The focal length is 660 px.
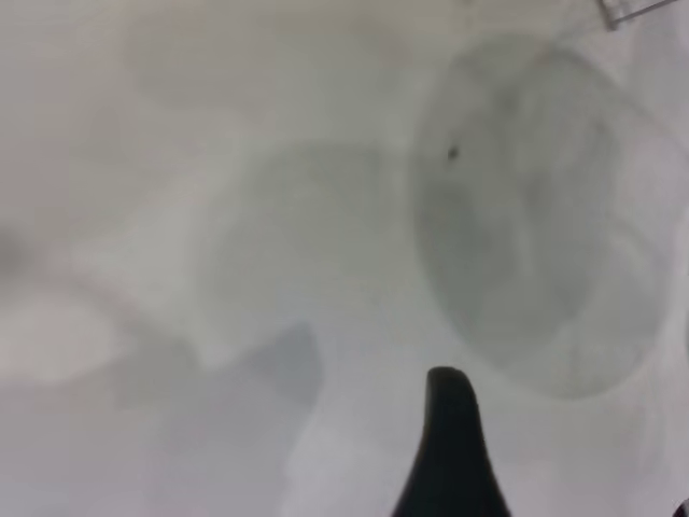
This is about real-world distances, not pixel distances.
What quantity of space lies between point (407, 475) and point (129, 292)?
109 mm

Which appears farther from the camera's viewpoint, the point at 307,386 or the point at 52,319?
the point at 307,386

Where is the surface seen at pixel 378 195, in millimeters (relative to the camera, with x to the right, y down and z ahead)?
(9, -25, 231)

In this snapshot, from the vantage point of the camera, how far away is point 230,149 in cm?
19.5

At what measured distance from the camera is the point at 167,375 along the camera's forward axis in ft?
0.587

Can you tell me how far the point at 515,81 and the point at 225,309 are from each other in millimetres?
167

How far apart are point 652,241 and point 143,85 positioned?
0.274m

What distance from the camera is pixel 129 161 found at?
17.6cm

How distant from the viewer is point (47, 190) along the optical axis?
162 mm

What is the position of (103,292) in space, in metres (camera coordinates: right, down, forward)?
(-0.063, 0.007, 0.169)

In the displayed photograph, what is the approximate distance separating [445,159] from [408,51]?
0.138 ft

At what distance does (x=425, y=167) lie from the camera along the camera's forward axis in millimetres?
246

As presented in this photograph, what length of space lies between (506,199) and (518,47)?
67 millimetres

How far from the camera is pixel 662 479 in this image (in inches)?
13.75

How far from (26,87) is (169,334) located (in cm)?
7.1

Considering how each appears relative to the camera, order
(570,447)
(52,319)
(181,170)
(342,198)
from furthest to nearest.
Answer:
(570,447), (342,198), (181,170), (52,319)

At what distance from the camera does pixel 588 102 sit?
1.035 ft

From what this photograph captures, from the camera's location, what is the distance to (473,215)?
261mm

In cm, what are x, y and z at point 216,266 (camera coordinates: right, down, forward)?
(-3.9, 0.0, 19.0)

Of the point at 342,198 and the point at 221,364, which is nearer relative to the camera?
the point at 221,364

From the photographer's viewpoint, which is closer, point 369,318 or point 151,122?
point 151,122

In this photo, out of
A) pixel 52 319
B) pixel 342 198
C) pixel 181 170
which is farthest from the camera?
pixel 342 198

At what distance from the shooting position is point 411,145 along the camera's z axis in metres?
0.242
